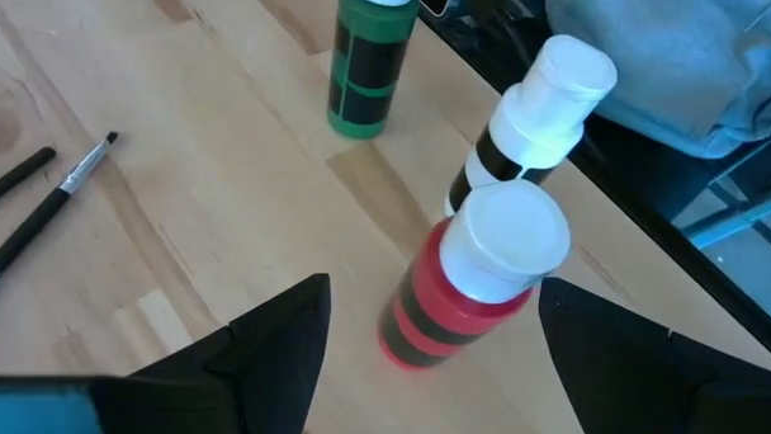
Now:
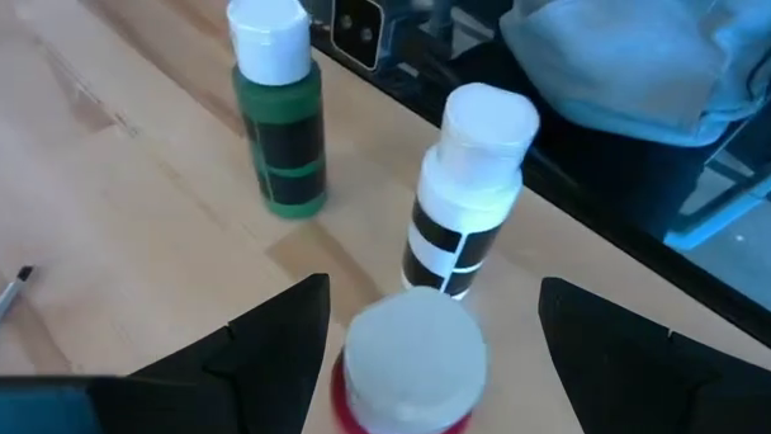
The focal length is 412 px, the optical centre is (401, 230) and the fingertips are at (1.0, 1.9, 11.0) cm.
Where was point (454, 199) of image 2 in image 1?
[525, 133]
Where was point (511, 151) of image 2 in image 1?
[588, 98]
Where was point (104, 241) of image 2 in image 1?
[181, 124]
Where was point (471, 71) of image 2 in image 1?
[527, 36]
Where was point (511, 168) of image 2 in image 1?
[583, 114]
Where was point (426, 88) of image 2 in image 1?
[482, 44]
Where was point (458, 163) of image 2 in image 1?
[539, 100]
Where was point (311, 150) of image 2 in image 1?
[389, 74]
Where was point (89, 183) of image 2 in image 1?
[169, 69]
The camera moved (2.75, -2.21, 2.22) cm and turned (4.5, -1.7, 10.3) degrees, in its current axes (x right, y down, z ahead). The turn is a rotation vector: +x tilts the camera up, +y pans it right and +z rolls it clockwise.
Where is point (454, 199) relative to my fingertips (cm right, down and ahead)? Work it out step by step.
Match in image 1: (525, 133)
Lens distortion: small
Without the rotation = (525, 133) rotated by (-4.5, 1.7, -10.3) degrees = (520, 144)
Shift in x = 520 − 454 = 66 px
Pixels from centre = 520 − 401 = 119 px
Depth = (focal length × move right − pixels from centre × move ahead) ÷ shift = (412 × 2.75 − 119 × 2.22) ÷ 66 = (1133 − 264.18) ÷ 66 = 868.82 ÷ 66 = 13.2 cm
Right of the camera = (x − centre x) × depth ÷ focal length = (454 − 401) × 13.2 ÷ 412 = 1.7 cm
Down from the camera = (y − centre y) × depth ÷ focal length = (199 − 230) × 13.2 ÷ 412 = -1.0 cm
From the fingertips = (right, down, depth) − fingertips = (1.7, -1.0, 13.2) − (1.0, 1.9, 11.0) = (0.7, -2.9, 2.2) cm
Between the fingers? no
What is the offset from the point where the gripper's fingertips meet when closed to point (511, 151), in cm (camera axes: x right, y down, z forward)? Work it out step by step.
Match in image 1: (588, 98)
Lens distortion: small
Without the rotation = (588, 98) rotated by (-4.5, 1.7, -10.3) degrees = (574, 100)
Shift in x = 574 − 511 = 63 px
Pixels from centre = 574 − 401 = 173 px
Depth = (focal length × move right − pixels from centre × move ahead) ÷ shift = (412 × 2.75 − 173 × 2.22) ÷ 63 = (1133 − 384.06) ÷ 63 = 748.94 ÷ 63 = 11.9 cm
Right of the camera = (x − centre x) × depth ÷ focal length = (511 − 401) × 11.9 ÷ 412 = 3.2 cm
Down from the camera = (y − centre y) × depth ÷ focal length = (151 − 230) × 11.9 ÷ 412 = -2.3 cm
From the fingertips = (right, down, depth) − fingertips = (3.2, -2.3, 11.9) − (1.0, 1.9, 11.0) = (2.2, -4.2, 0.9) cm
Between the fingers? no
